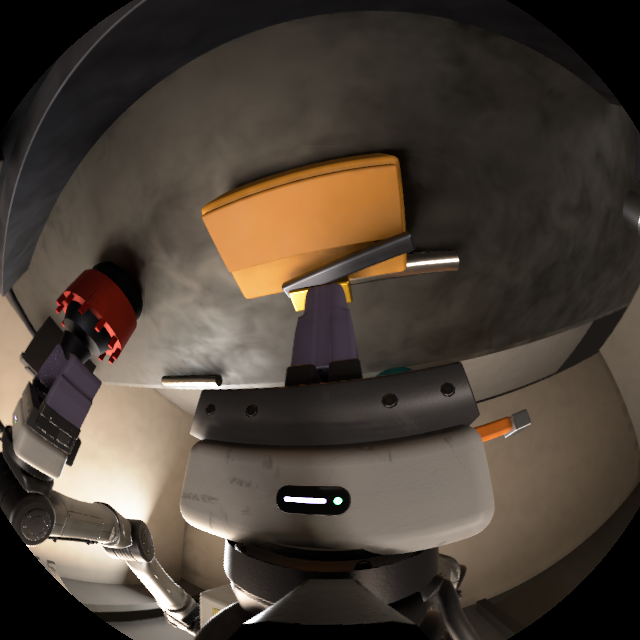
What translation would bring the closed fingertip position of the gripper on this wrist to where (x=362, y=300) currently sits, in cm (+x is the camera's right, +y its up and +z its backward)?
(4.1, 1.6, -11.3)

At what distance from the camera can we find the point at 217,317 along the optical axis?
0.27 meters

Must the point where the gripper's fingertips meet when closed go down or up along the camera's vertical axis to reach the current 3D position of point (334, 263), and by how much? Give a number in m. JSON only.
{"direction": "up", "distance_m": 0.032}

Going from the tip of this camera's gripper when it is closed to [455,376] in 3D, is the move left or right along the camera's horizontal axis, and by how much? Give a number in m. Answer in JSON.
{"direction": "right", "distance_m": 0.035}

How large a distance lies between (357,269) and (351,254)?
0.01 meters

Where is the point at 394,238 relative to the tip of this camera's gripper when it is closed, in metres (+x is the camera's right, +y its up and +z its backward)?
(0.042, 0.047, -0.001)

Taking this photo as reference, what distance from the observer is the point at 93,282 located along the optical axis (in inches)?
6.41

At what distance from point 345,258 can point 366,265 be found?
15mm

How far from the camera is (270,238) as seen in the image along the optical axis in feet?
0.46

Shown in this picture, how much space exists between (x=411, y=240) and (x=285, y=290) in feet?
0.31

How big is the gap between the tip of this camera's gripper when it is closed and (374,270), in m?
0.06

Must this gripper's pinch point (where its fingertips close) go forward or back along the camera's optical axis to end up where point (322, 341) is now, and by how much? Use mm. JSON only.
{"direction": "back", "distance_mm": 41}

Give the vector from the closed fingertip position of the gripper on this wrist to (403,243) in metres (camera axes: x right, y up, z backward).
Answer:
(0.048, 0.044, -0.001)

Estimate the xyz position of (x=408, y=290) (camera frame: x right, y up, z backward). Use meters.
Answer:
(0.097, 0.032, -0.231)

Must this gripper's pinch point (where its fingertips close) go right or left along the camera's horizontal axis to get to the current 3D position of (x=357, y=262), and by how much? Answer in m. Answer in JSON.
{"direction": "right", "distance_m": 0.019}

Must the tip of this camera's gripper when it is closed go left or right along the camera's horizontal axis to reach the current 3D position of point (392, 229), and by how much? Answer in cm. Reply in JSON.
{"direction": "right", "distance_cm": 4.1}

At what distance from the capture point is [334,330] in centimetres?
9.1

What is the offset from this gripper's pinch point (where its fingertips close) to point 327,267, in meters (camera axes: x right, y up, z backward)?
(-0.001, 0.030, -0.017)

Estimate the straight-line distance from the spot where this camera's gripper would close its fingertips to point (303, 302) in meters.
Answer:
0.04

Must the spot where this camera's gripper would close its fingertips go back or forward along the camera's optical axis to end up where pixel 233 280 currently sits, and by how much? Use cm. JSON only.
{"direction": "forward", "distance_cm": 9.6}
